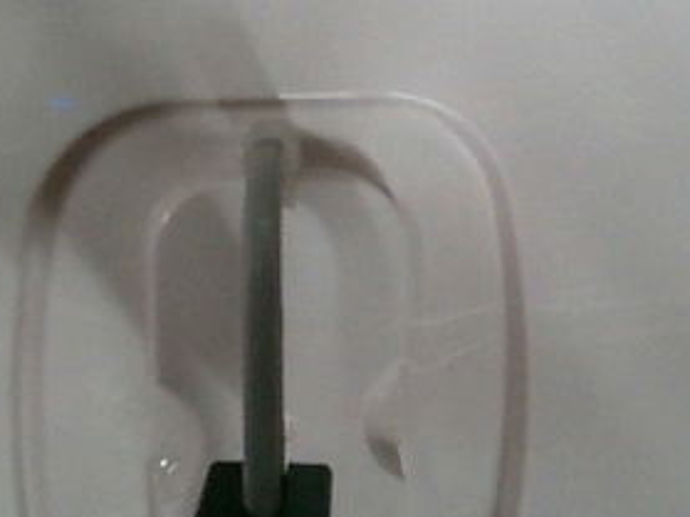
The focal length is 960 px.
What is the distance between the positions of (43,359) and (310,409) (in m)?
0.05

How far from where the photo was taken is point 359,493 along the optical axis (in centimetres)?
19.0

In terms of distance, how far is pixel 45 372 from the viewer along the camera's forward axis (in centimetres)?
16.7

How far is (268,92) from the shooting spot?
0.17 m

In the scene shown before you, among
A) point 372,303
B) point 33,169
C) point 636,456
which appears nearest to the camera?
point 33,169

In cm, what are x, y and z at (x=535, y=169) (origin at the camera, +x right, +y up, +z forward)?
(3.6, 1.7, 18.2)

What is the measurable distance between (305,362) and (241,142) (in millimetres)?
43

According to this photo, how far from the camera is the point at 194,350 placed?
171mm

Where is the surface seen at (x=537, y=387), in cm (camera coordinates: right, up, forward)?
(3.8, -2.5, 19.3)

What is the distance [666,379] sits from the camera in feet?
0.65

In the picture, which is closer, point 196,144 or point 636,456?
point 196,144

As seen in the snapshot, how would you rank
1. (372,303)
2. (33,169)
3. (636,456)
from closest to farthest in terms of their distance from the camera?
(33,169)
(372,303)
(636,456)

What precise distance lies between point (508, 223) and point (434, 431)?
0.141 ft

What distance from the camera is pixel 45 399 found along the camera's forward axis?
0.552ft

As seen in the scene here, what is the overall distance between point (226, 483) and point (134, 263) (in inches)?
1.61

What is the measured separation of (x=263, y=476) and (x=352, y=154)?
5.9cm

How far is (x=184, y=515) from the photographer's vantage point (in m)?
0.18

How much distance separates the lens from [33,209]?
16.2 centimetres

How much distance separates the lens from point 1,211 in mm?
160

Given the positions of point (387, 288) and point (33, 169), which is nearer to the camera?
point (33, 169)

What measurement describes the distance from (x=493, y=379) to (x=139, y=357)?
0.225 feet

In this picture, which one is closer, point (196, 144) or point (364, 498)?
point (196, 144)

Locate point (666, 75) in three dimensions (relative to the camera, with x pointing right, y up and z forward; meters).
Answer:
(0.062, 0.035, 0.183)
